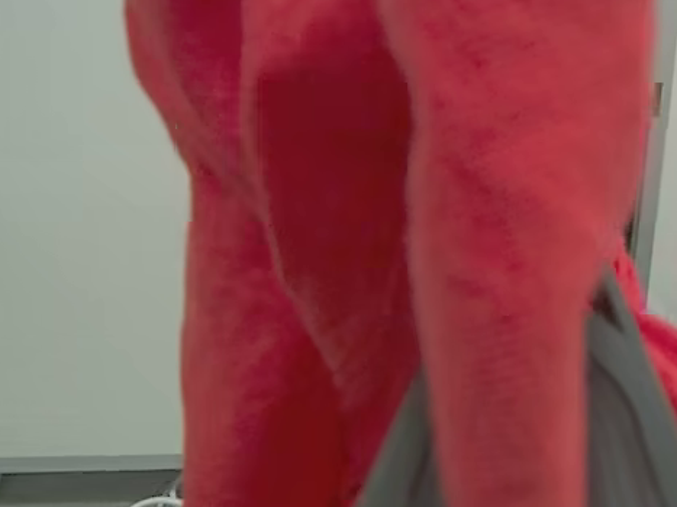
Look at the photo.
1. What is the depth value of the surface at <70, 490>?
[a] 931 mm
[b] 616 mm
[a] 931 mm
2. Estimate the distance from the camera to the surface at <87, 332>.
[a] 849 mm
[b] 1713 mm
[c] 3456 mm
[a] 849 mm
3. camera to the surface at <19, 359> distance pls
[a] 263 mm
[b] 393 mm
[c] 876 mm
[d] 586 mm
[c] 876 mm
4. Judge whether the surface at <141, 436> lies more than 2000 mm away from the camera.
[a] No
[b] Yes
[a] No
5. Guess how far the surface at <123, 336> is from the lens.
[a] 847 mm
[b] 327 mm
[c] 526 mm
[d] 203 mm
[a] 847 mm
6. Would the surface at <152, 312> be more than 460 mm from the camera in this shot?
[a] No
[b] Yes
[b] Yes
7. What's the range from the camera to the surface at <126, 351>?
[a] 1826 mm
[b] 855 mm
[b] 855 mm
